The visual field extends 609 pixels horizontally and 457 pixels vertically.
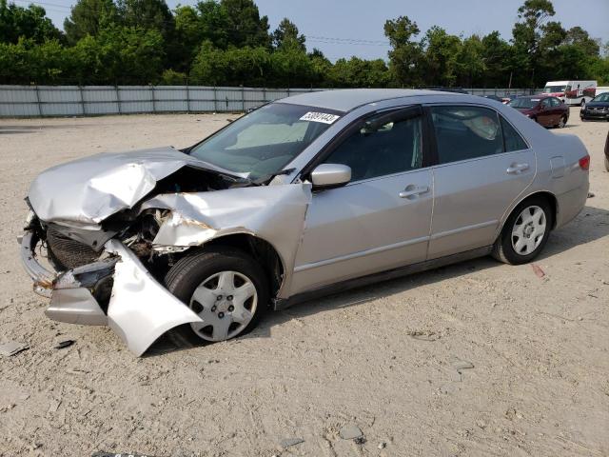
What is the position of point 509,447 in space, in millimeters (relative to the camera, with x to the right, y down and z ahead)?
(1038, 1111, 2699)

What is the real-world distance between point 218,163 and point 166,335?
147cm

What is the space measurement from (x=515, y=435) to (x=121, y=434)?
2050mm

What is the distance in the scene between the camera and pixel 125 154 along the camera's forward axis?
14.3ft

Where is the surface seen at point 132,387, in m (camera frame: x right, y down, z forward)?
(-1.01, 0.94, 3.13)

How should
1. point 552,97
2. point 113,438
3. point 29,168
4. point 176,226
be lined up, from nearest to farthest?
1. point 113,438
2. point 176,226
3. point 29,168
4. point 552,97

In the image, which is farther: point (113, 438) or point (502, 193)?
point (502, 193)

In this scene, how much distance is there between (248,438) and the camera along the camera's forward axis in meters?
2.73

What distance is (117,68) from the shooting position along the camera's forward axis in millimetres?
36781

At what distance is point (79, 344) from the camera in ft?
11.9

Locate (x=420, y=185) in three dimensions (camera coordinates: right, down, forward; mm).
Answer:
(912, -342, 4207)

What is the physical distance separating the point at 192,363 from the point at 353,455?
1247 mm

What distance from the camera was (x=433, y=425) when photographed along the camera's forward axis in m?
2.87

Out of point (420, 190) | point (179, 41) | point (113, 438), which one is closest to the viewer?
point (113, 438)

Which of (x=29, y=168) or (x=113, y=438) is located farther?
(x=29, y=168)

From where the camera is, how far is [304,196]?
365cm

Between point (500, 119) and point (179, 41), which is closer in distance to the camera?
point (500, 119)

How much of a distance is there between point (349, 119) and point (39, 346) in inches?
107

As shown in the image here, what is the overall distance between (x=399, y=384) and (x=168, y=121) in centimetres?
2749

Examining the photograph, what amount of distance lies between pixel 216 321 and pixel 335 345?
825 mm

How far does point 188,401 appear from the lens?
3.03m

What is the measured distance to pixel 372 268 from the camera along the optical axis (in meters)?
4.17

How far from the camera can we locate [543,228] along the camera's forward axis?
5227mm
